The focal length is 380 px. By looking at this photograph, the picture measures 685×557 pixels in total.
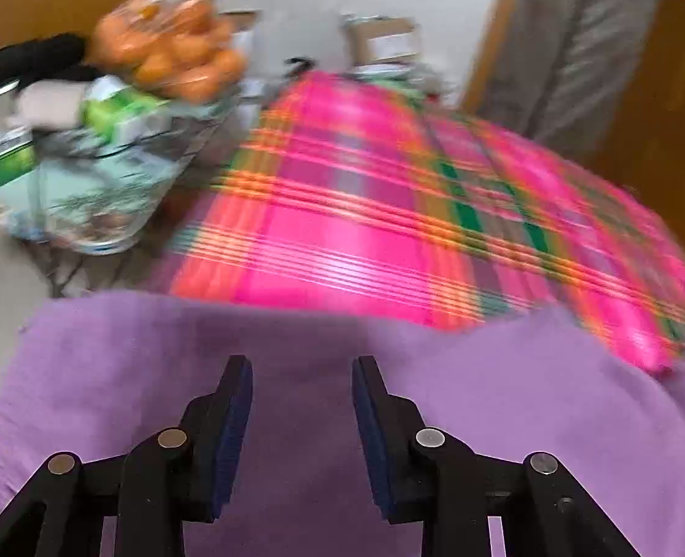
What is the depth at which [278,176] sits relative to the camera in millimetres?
279

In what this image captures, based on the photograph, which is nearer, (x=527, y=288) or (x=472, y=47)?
(x=527, y=288)

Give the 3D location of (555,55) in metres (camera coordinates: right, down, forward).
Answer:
(0.973, -0.962, 1.270)

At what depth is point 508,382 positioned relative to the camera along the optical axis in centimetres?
17.8

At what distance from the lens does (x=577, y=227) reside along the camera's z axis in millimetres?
373

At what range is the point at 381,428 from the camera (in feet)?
0.282

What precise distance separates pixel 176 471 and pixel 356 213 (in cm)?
22.7

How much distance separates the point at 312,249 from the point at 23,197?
418mm

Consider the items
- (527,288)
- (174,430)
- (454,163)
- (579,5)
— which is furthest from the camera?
(579,5)

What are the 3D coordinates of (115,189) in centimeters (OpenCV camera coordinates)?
(-28.7, -11.3, 41.2)

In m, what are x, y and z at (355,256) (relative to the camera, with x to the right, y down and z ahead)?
(0.008, -0.014, 0.238)

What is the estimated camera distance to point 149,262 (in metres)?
1.048

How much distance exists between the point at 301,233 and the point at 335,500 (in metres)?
0.163

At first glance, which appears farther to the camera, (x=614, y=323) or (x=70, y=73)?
(x=70, y=73)

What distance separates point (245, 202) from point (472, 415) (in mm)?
193

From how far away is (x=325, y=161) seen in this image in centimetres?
31.2

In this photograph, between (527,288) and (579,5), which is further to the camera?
(579,5)

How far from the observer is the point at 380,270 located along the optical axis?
236mm

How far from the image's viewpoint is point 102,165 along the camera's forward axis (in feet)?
1.439

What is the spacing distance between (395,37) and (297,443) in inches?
47.66

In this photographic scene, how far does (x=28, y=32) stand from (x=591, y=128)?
225.9cm

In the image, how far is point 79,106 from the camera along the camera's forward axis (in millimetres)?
468

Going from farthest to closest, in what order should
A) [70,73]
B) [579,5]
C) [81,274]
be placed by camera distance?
[579,5] > [81,274] > [70,73]
